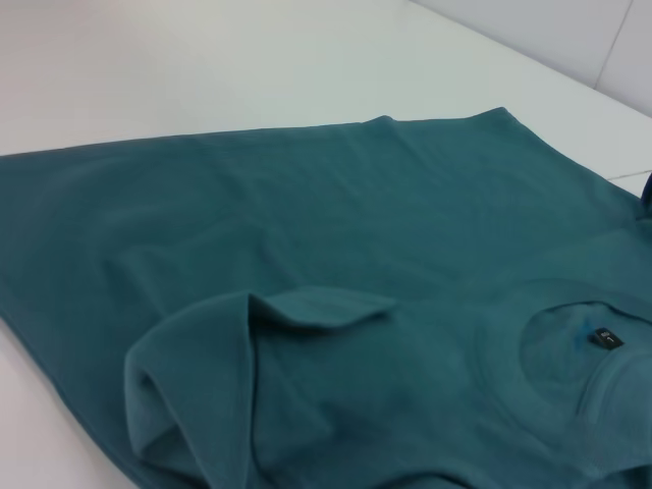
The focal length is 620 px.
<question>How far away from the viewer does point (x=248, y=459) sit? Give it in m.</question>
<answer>0.248 m</answer>
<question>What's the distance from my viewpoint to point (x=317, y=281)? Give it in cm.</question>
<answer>36.0 cm</answer>
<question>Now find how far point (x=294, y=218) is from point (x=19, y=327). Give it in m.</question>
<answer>0.184 m</answer>
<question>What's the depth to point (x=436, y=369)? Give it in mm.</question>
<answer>318 mm</answer>
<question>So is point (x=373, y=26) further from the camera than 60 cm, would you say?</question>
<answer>yes</answer>
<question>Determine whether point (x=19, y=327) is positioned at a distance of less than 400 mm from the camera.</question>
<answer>yes</answer>
